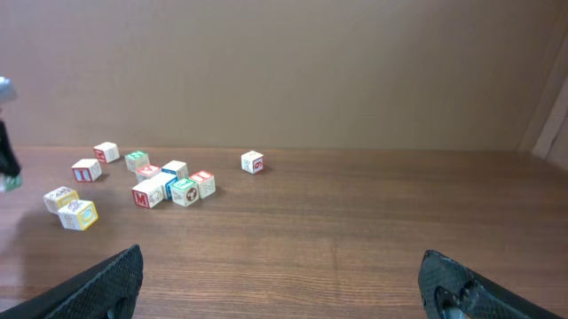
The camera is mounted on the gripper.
1. If the arm must grab whichever item is horizontally nearer the left edge of the image, which does it take, the pale wooden cube at (77, 213) or the green-sided wooden cube at (184, 187)?
the pale wooden cube
2. If an outpainting tool extended the scene outward past the green-sided wooden cube at (184, 187), away from the pale wooden cube at (77, 213), which border would grow, left or right?
right
3. Which sideways direction, right or left, would bring the gripper nearer to the red drawing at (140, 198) as the camera sees it?
left
